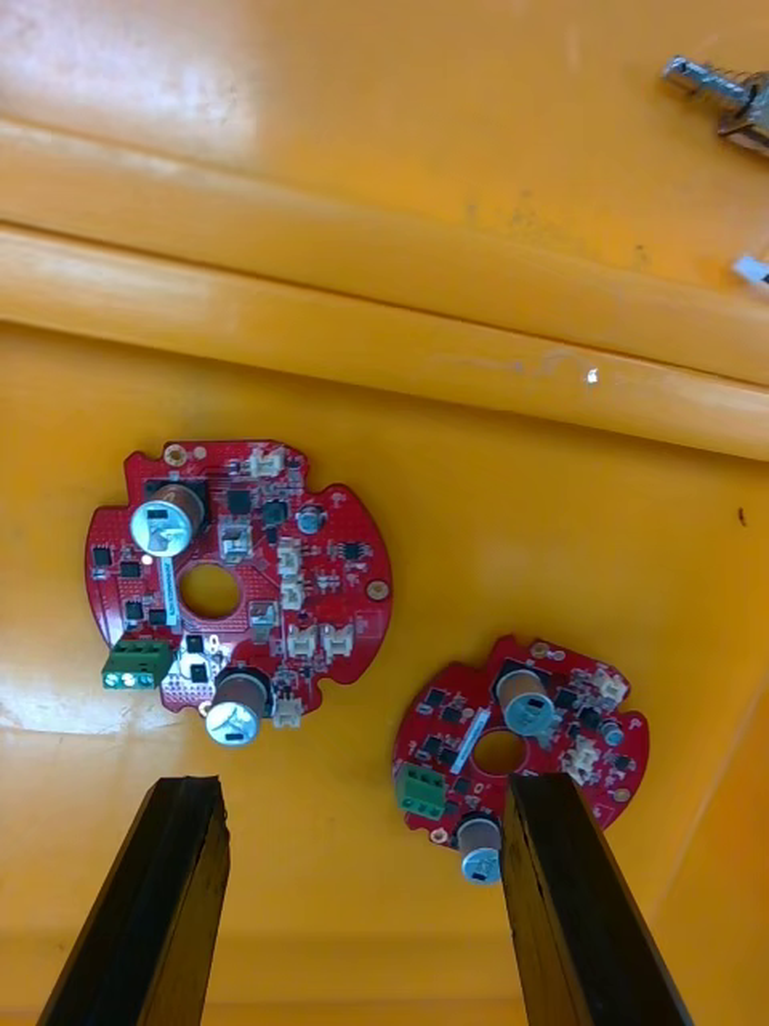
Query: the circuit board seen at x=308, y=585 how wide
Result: 9.1 centimeters
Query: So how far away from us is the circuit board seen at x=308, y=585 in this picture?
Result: 18.7 centimeters
